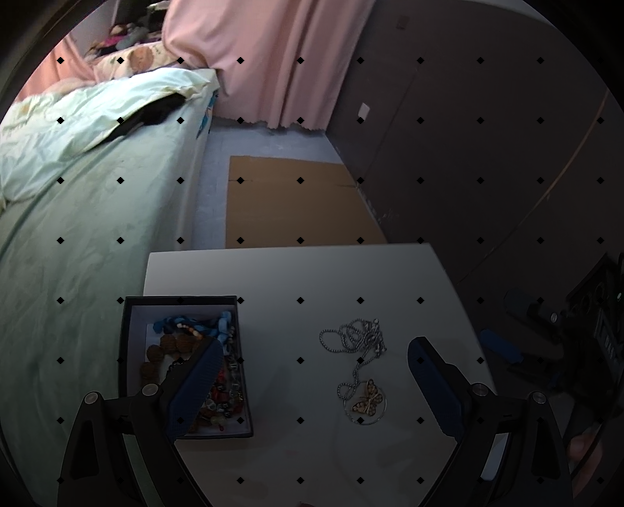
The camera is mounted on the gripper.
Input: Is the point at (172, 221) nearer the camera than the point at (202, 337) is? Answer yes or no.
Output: No
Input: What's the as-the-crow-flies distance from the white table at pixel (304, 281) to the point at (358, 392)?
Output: 14.4 centimetres
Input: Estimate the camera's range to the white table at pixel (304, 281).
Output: 28.9 centimetres
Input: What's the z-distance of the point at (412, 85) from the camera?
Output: 73.2 centimetres
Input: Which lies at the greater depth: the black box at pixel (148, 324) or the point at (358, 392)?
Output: The point at (358, 392)
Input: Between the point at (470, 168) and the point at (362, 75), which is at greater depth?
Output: The point at (362, 75)
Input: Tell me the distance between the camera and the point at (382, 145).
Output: 100.6 centimetres
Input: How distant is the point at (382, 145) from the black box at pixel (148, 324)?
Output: 115.4 centimetres
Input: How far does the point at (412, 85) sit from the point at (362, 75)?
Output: 48.7 centimetres
